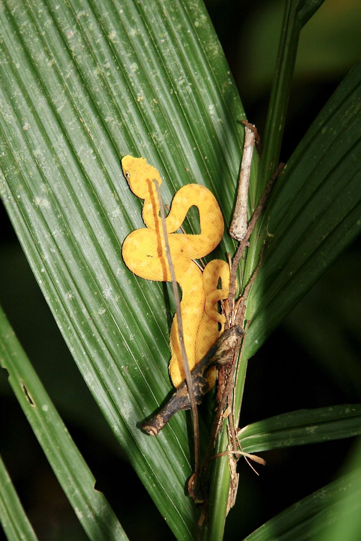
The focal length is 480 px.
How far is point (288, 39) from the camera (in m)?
0.33
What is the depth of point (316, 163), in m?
0.31
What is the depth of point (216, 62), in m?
0.36
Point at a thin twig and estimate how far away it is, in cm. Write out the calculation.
Location: (181, 343)
Opposite edges: (155, 180), (196, 494)
Span in the image = √((196 - 155)² + (494 - 180)²) = 317 px
Real span ≈ 17.9 cm
Depth = focal length × real span / span in the image = 480 × 17.9 / 317 = 27.1 cm
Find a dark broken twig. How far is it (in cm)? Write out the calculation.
Location: (196, 379)
Opposite edges: (150, 433), (241, 328)
Span in the image = √((241 - 150)² + (433 - 328)²) = 139 px
Real span ≈ 9.2 cm
Depth = focal length × real span / span in the image = 480 × 9.2 / 139 = 31.8 cm
